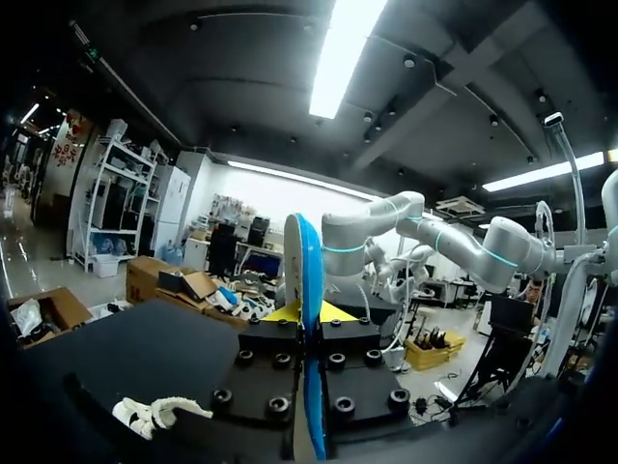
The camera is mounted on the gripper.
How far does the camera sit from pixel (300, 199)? 16.1 ft
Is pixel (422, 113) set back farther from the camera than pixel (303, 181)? no
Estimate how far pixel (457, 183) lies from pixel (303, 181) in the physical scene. 12.9 ft
